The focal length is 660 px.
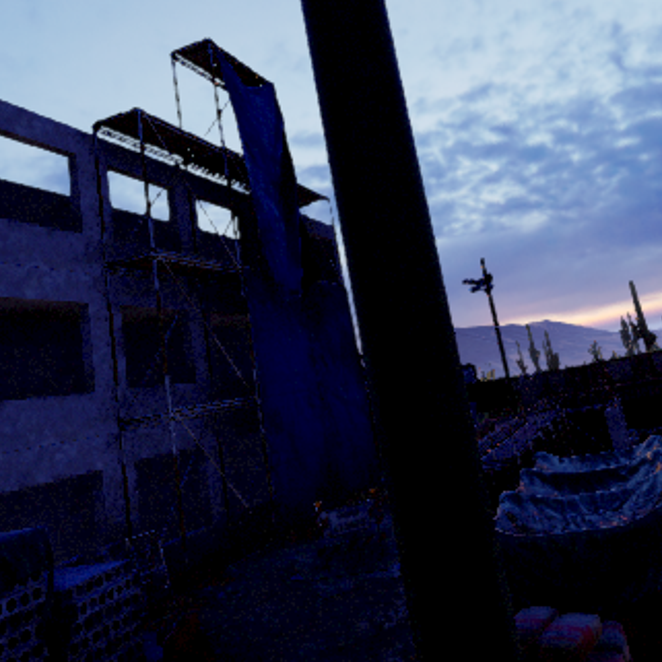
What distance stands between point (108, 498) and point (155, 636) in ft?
15.7

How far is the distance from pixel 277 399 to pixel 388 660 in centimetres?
1209

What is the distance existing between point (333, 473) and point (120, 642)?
43.1ft

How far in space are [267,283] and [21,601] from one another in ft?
43.9

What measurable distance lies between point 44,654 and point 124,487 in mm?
7641

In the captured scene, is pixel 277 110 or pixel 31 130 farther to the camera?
pixel 277 110

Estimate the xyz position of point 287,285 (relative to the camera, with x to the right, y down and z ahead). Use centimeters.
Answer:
(-135, -166, 2213)

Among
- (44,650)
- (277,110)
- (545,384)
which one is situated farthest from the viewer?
(545,384)

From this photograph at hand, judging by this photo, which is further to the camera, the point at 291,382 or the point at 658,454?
the point at 291,382

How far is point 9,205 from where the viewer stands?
2052 centimetres

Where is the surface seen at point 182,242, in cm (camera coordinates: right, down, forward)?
(-460, -295, 2114)

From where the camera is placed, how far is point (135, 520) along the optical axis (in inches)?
692

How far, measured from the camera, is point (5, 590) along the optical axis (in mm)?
9303

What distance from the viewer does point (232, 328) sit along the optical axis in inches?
1191

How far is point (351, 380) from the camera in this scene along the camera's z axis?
26.5m

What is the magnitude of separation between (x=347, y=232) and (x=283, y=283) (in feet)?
64.4

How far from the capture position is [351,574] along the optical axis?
1482cm

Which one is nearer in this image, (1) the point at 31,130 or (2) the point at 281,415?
(1) the point at 31,130

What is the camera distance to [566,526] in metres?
8.83

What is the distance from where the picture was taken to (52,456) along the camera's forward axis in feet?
51.4

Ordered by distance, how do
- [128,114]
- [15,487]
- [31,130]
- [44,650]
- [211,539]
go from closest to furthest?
[44,650] < [15,487] < [31,130] < [128,114] < [211,539]

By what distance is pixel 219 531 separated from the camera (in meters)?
20.5

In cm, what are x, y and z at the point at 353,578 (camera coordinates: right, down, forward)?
(56, 491, 1452)
